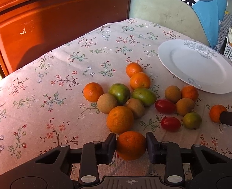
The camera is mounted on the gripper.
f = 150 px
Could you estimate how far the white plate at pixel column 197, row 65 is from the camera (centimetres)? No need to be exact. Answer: 30 cm.
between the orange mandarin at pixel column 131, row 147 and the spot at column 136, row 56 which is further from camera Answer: The spot at column 136, row 56.
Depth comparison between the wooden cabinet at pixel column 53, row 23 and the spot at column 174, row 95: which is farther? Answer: The wooden cabinet at pixel column 53, row 23.
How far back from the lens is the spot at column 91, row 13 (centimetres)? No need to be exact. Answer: 37 cm.
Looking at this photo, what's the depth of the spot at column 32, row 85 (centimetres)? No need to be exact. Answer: 25 cm.
